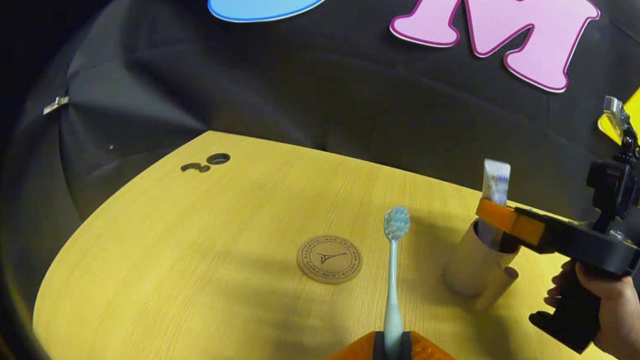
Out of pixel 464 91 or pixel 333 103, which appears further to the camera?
pixel 333 103

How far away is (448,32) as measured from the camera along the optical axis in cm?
36.0

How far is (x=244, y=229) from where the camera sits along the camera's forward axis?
384 mm

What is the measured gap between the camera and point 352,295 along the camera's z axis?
291 millimetres

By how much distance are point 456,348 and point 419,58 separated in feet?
1.68

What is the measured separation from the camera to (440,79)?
0.42 m

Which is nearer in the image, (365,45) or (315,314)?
(315,314)

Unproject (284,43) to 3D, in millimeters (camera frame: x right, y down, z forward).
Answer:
(-89, -303, 455)

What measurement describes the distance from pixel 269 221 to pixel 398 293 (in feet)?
0.75

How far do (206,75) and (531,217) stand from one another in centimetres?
66.8

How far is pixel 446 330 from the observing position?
23.5 centimetres

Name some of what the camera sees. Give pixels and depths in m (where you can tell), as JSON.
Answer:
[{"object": "round brown coaster", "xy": [329, 259], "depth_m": 0.343}, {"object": "pale cup", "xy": [474, 267], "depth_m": 0.263}, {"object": "table", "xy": [182, 315], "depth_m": 0.243}, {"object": "toothbrush", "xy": [393, 281]}]

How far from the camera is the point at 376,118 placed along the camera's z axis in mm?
520

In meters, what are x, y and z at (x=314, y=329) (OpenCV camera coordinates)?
(-0.016, 0.180, 0.245)

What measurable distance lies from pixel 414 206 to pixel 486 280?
0.25 m

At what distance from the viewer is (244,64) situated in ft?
1.67

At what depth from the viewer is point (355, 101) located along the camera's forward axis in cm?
51.0
